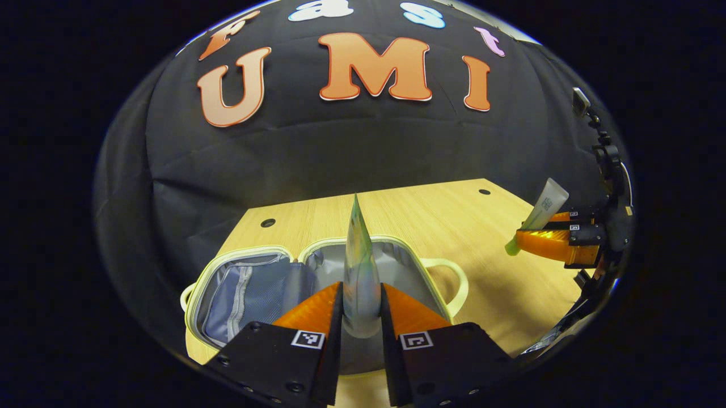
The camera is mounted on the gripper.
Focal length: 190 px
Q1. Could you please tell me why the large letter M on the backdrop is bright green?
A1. The large letter M is actually orange, not green.

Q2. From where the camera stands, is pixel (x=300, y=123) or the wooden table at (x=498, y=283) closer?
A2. The wooden table at (x=498, y=283).

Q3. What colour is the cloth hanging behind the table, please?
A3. Black or very dark grey

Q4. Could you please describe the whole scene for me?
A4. A wide-angle view shows a gripper with orange fingers holding a translucent, pointed item above an open case on a light wooden table. To the right, another gripper with orange fingers holds a tube-like item. Behind the table is a dark cloth backdrop decorated with colourful letters.

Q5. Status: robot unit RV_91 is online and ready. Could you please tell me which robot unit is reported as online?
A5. RV_91

